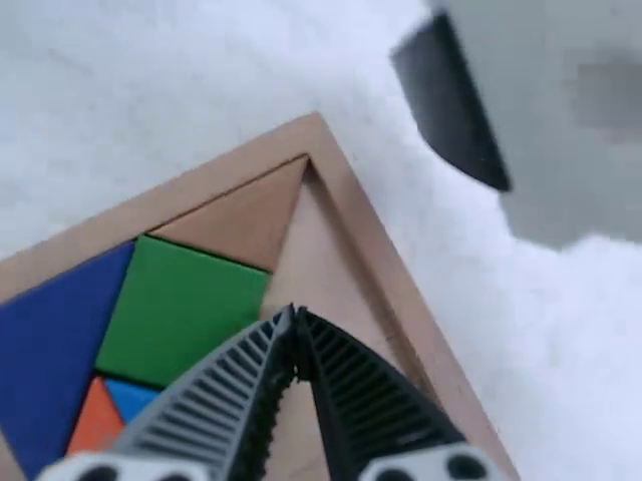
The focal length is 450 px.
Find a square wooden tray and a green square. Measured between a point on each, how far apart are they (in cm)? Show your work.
Square wooden tray: pixel (370, 215), depth: about 13.5 cm
Green square: pixel (177, 306), depth: about 12.2 cm
Offset across the image: about 5.9 cm
Depth offset = 13.5 - 12.2 = 1.3 cm
Total distance = sqrt(offset across the image^2 + depth offset^2) = sqrt(5.9^2 + 1.3^2) = 6.0 cm
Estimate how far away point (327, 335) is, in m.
0.112
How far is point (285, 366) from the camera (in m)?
0.112
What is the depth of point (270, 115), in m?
0.144
